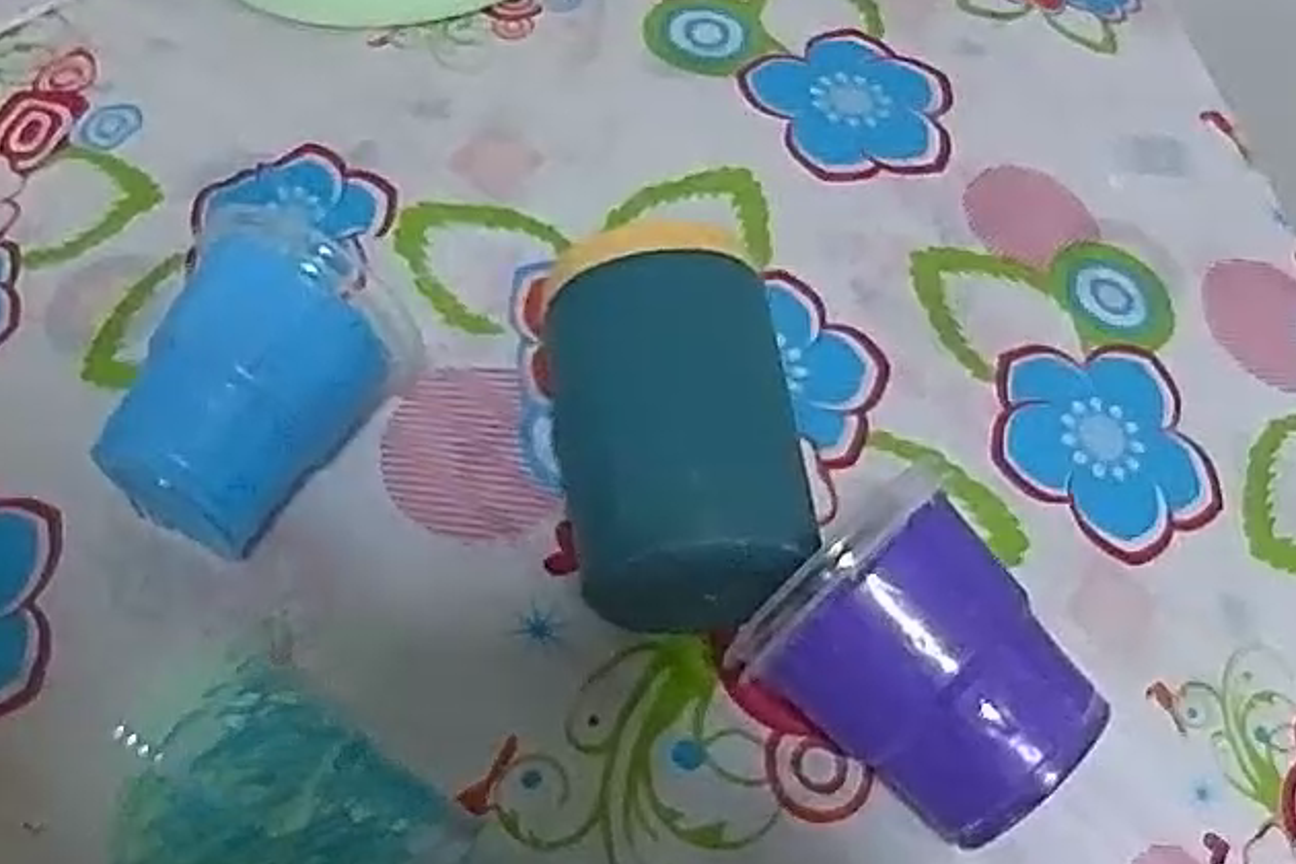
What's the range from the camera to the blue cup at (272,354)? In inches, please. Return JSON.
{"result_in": 13.0}
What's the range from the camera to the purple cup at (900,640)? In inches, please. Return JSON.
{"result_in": 11.1}
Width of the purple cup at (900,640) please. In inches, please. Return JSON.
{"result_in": 2.2}
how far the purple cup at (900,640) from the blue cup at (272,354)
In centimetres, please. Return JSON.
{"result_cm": 17.7}
